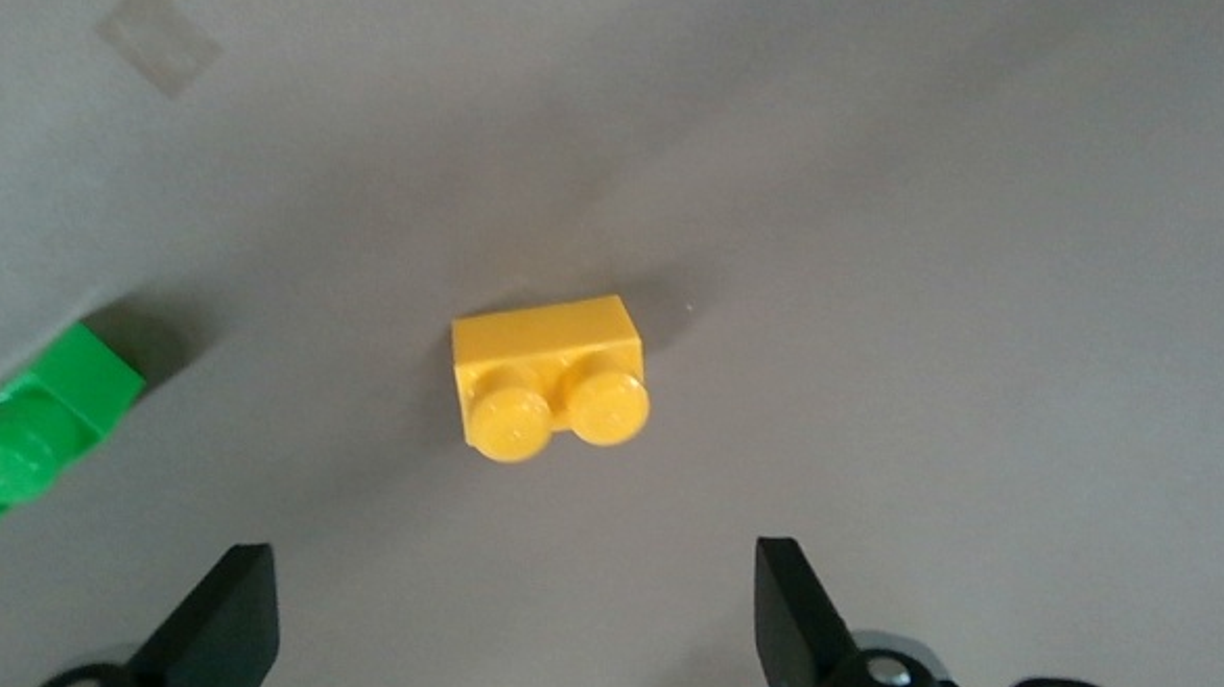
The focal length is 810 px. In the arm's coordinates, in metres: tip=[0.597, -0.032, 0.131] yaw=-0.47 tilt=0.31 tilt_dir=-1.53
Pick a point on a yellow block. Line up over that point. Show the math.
Yellow block: at (548, 368)
Going straight down, the gripper lands at: (481, 293)
Offset right in the picture ≈ 0.019 m
Offset up in the picture ≈ -0.015 m
Picture right, in the arm's axes = (cos(yaw), sin(yaw)) = (cos(-0.47), sin(-0.47)) = (0.892, -0.453)
Picture up, in the arm's axes = (-sin(yaw), cos(yaw)) = (0.453, 0.892)
Move = offset right × picture right + offset up × picture up = 0.019 × (0.892, -0.453) + (-0.015) × (0.453, 0.892) = (0.010, -0.022) m
Goal = tip + move = (0.597, -0.032) + (0.010, -0.022) = (0.607, -0.054) m
Distance to move = √(0.010² + (-0.022)²) = 0.024 m
Lined up already (within 0.02 m)? 0.024 ≥ 0.02, so no
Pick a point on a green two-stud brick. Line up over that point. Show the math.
Green two-stud brick: at (13, 441)
Going straight down, the gripper lands at: (481, 293)
Offset right in the picture ≈ -0.135 m
Offset up in the picture ≈ -0.010 m
Picture right, in the arm's axes = (cos(yaw), sin(yaw)) = (cos(-0.47), sin(-0.47)) = (0.892, -0.453)
Picture up, in the arm's axes = (-sin(yaw), cos(yaw)) = (0.453, 0.892)
Move = offset right × picture right + offset up × picture up = -0.135 × (0.892, -0.453) + (-0.010) × (0.453, 0.892) = (-0.125, 0.052) m
Goal = tip + move = (0.597, -0.032) + (-0.125, 0.052) = (0.472, 0.020) m
Distance to move = √((-0.125)² + 0.052²) = 0.135 m
Lined up already (within 0.02 m)? 0.135 ≥ 0.02, so no
